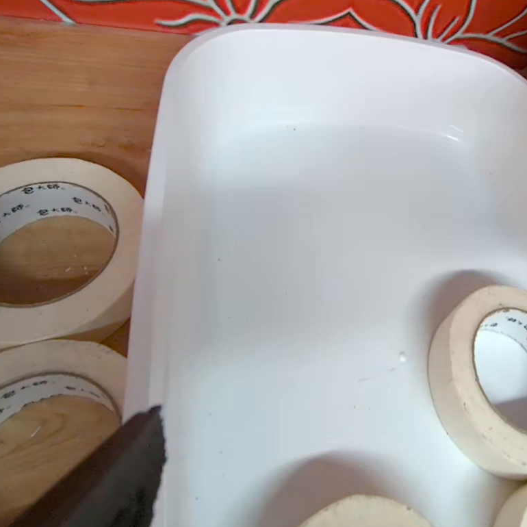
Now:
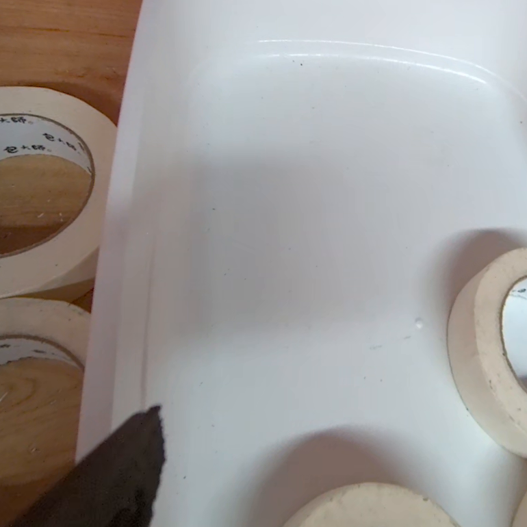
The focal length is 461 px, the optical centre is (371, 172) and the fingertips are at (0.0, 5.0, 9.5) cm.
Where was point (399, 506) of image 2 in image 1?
[386, 514]
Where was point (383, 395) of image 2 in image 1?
[371, 421]
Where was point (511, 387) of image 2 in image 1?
[483, 409]
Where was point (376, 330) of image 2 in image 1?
[364, 362]
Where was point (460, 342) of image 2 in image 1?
[438, 372]
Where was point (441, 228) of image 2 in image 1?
[423, 271]
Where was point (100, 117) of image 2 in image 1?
[122, 181]
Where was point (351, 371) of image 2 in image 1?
[342, 400]
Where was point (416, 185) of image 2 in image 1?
[398, 232]
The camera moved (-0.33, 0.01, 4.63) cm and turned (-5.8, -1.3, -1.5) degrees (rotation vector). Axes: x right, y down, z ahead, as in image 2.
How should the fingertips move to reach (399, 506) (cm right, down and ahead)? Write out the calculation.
In image 1: (386, 514)
Lens distortion: small
Without the rotation = (386, 514) rotated by (5.8, 1.3, 1.5) degrees = (387, 447)
Disparity in y = 447 - 506 = -59 px
Pixels from centre = 447 - 172 = 275 px
Depth = (focal length · move down - pixels from centre · move ahead) / disparity = (461 · 0.01 - 275 · 4.63) / (-59) = (4.61 - 1273.25) / (-59) = -1268.64 / (-59) = 21.5 cm
Right of the camera ≈ 1.3 cm
Down from the camera ≈ 14.6 cm
From the fingertips = (right, down, depth) - fingertips = (1.3, 14.6, 21.5) - (0.0, 5.0, 9.5) = (1.3, 9.6, 12.0) cm
Is that point where the fingertips would close? no
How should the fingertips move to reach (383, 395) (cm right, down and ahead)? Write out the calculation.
In image 1: (371, 421)
Lens distortion: small, but non-square pixels can throw off triangulation
Depth ≈ 26.8 cm
Right of the camera ≈ 0.7 cm
Down from the camera ≈ 12.1 cm
From the fingertips = (right, down, depth) - fingertips = (0.7, 12.1, 26.8) - (0.0, 5.0, 9.5) = (0.7, 7.1, 17.3) cm
Is that point where the fingertips would close? no
